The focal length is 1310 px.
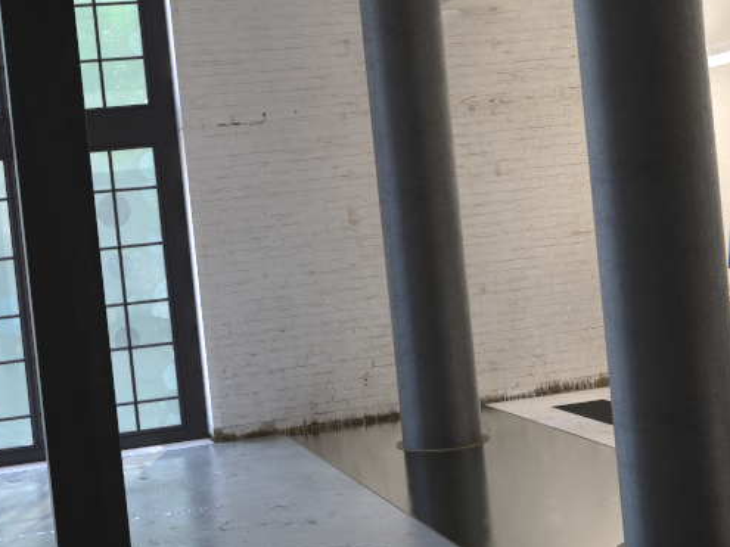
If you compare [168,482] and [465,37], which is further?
[465,37]

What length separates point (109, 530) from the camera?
9.38 ft

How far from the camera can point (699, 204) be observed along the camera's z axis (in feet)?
17.9

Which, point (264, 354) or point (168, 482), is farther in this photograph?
point (264, 354)

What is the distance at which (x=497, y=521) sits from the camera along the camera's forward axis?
21.5ft

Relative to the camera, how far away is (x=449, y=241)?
845cm

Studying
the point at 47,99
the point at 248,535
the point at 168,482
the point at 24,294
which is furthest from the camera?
the point at 24,294

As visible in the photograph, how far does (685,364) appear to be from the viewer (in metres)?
5.46

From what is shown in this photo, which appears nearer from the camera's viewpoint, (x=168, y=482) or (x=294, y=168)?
(x=168, y=482)

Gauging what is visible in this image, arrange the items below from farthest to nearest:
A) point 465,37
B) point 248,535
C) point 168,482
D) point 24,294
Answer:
point 465,37, point 24,294, point 168,482, point 248,535

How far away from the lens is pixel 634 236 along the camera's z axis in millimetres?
5476

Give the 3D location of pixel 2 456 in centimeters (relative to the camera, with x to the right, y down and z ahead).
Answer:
(-261, 132, 930)

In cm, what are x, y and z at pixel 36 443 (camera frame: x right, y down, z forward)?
(-239, 123, 940)

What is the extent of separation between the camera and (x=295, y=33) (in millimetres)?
9567

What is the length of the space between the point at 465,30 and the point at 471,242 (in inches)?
63.4

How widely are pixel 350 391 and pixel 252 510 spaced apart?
2.61 meters

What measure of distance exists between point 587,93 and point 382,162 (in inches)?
118

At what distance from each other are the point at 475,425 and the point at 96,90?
367cm

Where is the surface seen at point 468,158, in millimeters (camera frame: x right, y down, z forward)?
(779, -875, 9978)

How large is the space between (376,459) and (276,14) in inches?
133

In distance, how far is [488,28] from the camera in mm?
9995

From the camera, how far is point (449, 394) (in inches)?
333

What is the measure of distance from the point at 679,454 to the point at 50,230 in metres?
3.43
